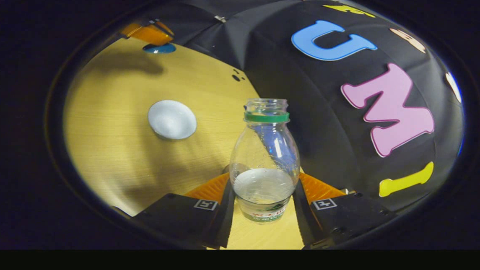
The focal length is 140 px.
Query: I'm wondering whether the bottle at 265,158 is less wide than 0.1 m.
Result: yes
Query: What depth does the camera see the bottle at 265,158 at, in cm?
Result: 9.7 cm or so.
